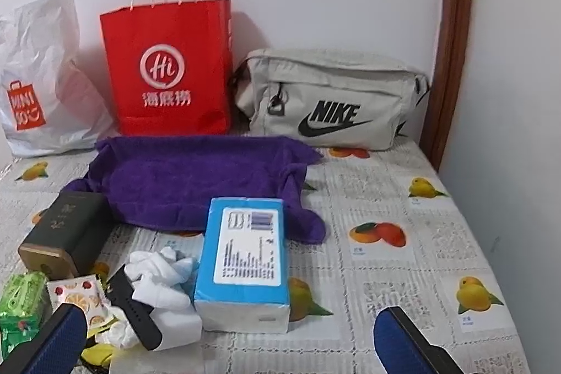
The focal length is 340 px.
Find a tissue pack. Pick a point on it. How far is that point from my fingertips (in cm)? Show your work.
Where the fingertips would meet: at (234, 303), depth ≈ 12.9 cm
Tissue pack: at (240, 293), depth ≈ 30.8 cm
Ahead = object depth - fingertip depth = 30.8 - 12.9 = 17.9 cm
Right of the fingertips ≈ 0.8 cm
Down from the fingertips ≈ 4.1 cm
Distance = √(ahead² + right² + down²) = √(17.9² + 0.8² + 4.1²) = 18.4 cm
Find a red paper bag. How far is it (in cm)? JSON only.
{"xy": [170, 57], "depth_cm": 57.0}
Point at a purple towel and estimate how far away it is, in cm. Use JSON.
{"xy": [157, 182], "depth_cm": 55.4}
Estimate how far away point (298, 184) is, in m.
0.499
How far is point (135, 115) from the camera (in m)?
0.655
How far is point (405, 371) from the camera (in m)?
0.082
